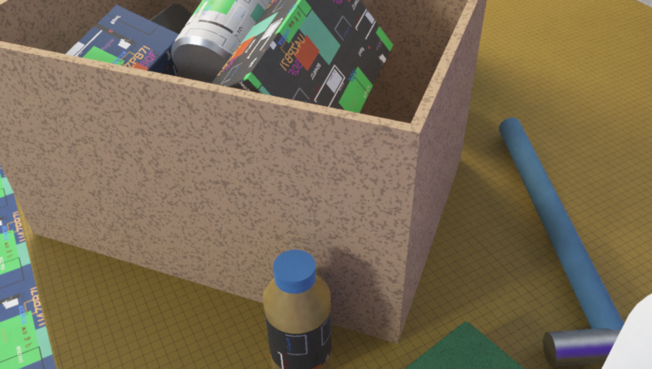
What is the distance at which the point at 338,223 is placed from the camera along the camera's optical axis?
1.475 feet

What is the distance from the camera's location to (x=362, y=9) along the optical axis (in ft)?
1.735

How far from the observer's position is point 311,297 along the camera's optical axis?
44.0 cm

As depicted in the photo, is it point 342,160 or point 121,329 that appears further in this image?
point 121,329

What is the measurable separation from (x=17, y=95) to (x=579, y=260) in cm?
49.3

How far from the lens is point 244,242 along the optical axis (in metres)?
0.506

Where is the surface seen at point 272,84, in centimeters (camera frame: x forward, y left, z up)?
(43.6, 3.8, 7.1)

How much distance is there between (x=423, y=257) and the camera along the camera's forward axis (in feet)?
1.823

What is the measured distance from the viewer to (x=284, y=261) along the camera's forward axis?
439 mm

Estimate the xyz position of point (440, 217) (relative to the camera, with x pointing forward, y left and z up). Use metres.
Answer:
(0.630, -0.117, -0.033)

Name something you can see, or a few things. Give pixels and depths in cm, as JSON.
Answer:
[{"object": "hammer", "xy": [570, 260], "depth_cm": 55.5}]

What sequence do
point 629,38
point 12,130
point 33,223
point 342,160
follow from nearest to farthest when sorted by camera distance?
point 342,160 < point 12,130 < point 33,223 < point 629,38

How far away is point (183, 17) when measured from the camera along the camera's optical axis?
2.103 ft

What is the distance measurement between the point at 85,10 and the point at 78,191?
0.191 m

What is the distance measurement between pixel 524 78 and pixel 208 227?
1.669 ft

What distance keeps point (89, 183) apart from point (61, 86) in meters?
0.099

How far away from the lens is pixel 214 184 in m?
0.472

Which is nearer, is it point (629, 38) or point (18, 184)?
point (18, 184)
